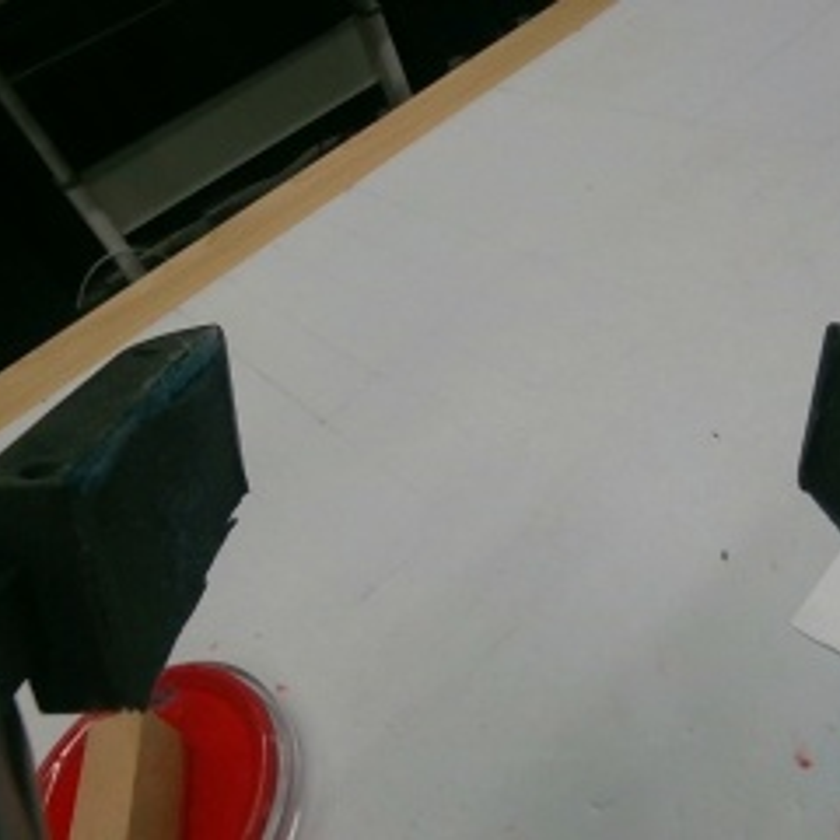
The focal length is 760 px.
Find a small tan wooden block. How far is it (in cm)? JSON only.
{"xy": [131, 792], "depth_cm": 17.2}
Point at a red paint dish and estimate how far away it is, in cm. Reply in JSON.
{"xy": [222, 712], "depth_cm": 20.8}
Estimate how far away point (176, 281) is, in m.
0.457
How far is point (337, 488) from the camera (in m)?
0.275
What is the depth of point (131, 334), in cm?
42.1
